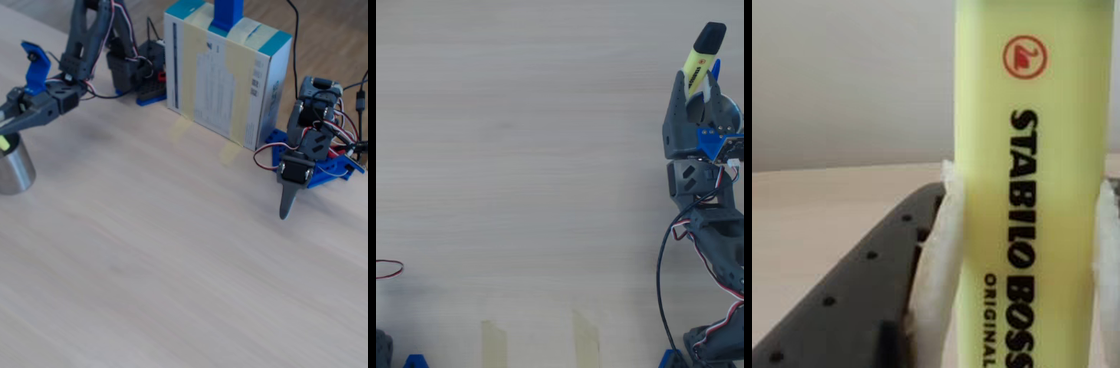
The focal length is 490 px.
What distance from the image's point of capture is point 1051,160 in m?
0.112

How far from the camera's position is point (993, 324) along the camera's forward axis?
125mm

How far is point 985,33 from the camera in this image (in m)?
0.107

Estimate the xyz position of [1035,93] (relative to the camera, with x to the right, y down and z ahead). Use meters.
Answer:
(0.022, -0.020, 0.109)

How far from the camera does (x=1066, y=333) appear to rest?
0.402 ft

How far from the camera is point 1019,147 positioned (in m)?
0.113

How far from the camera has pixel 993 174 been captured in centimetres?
11.5

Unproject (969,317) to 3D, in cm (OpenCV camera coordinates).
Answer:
(0.9, 3.3, 12.5)

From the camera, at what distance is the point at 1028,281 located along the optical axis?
0.121 metres

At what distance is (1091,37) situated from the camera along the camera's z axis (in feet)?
0.345

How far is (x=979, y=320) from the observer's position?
0.125m

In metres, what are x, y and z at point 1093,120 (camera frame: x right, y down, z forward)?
(0.036, -0.014, 0.110)
